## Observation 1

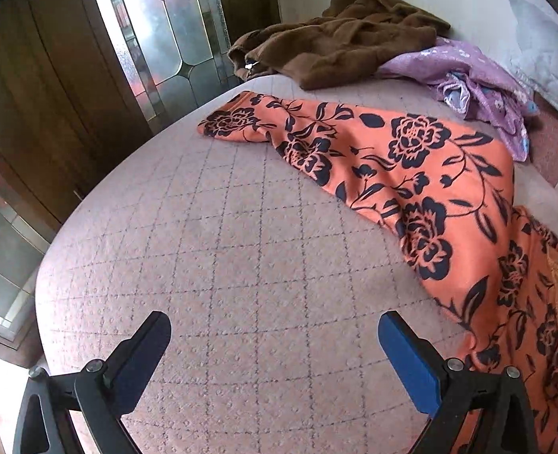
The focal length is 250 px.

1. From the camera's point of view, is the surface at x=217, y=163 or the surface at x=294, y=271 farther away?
The surface at x=217, y=163
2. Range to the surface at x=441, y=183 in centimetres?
Approx. 17 centimeters
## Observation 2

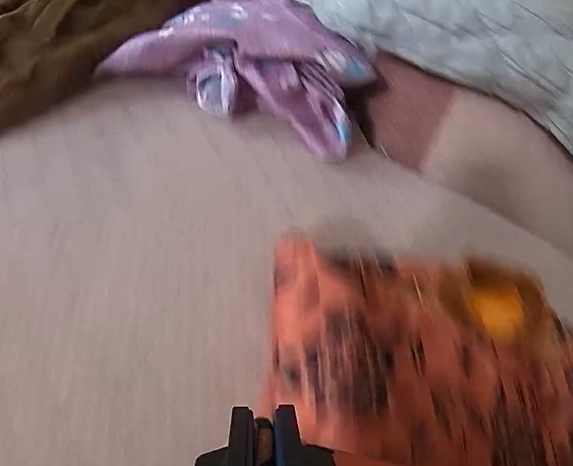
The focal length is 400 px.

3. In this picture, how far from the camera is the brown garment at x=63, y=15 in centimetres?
Approx. 37 centimeters
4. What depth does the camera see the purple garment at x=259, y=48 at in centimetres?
Approx. 38 centimeters
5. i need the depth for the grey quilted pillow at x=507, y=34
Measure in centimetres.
Approx. 38 centimeters
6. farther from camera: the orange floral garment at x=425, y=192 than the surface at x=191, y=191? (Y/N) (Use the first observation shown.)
N
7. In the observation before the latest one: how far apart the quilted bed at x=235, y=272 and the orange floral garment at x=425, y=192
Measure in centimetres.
Approx. 17 centimeters
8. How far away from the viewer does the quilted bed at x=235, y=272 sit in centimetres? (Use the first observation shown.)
Approx. 18 centimeters
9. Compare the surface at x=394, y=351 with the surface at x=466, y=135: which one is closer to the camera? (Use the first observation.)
The surface at x=394, y=351
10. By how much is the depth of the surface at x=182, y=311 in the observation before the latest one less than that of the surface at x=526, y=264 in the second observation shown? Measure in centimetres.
31 centimeters
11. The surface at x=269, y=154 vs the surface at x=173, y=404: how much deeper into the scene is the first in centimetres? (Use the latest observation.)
Approx. 19 centimeters
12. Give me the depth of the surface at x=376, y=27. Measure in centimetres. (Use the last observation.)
Approx. 40 centimeters
